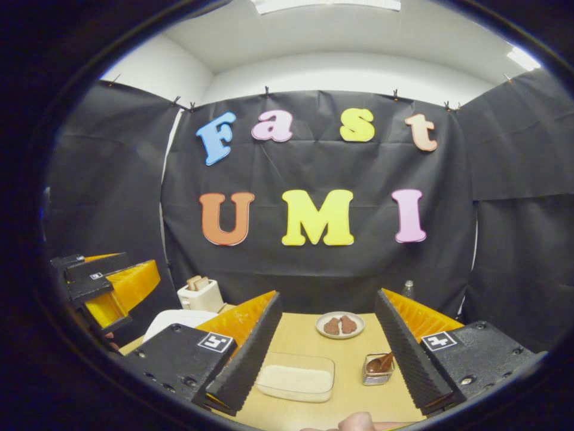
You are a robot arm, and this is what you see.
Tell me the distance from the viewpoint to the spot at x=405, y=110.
94.2 centimetres.

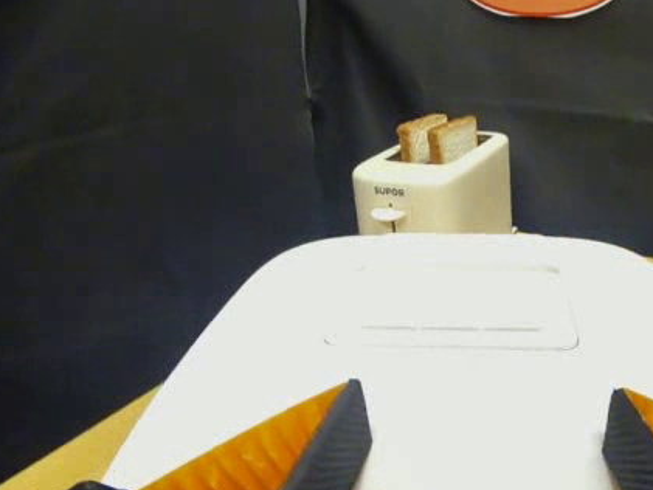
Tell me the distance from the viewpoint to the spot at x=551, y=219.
65.1 centimetres.

